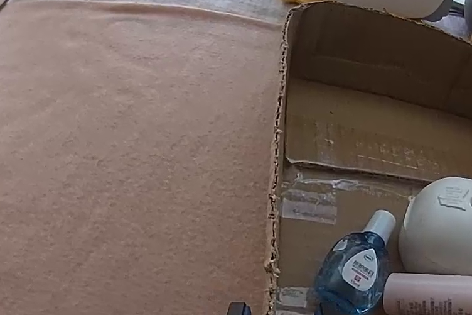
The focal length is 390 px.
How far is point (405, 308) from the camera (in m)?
0.161
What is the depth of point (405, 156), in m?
0.228
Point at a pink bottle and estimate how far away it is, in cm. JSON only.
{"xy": [455, 299], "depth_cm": 14.7}
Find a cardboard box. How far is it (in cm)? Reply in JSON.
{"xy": [389, 106], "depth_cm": 25.4}
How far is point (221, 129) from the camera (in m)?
0.223
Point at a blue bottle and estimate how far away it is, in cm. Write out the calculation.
Location: (354, 271)
Endpoints: (332, 247), (388, 272)
Size in the image = √((388 − 332)² + (272 − 247)²) = 61 px
Physical size ≈ 2.8 cm
Distance from the camera = focal length × physical size / size in the image = 390 × 2.8 / 61 = 17.9 cm
